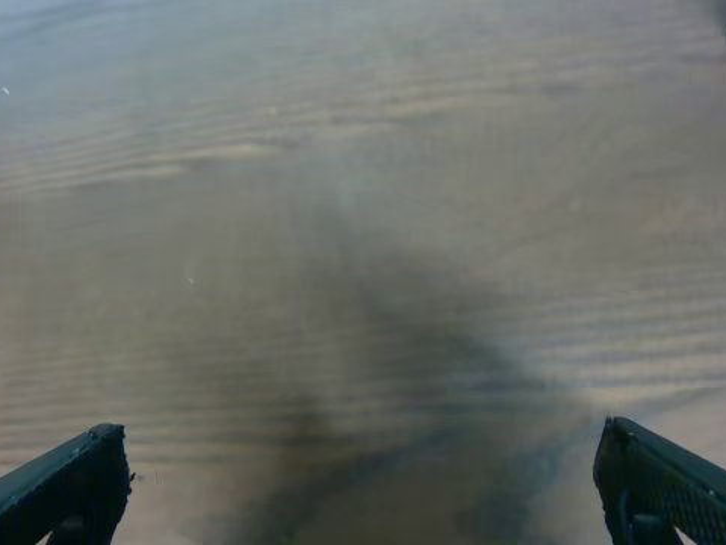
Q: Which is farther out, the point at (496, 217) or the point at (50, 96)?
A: point at (50, 96)
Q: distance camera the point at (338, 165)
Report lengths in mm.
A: 282
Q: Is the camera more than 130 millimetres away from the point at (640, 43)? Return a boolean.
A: true
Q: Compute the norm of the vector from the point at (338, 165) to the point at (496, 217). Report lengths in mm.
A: 95
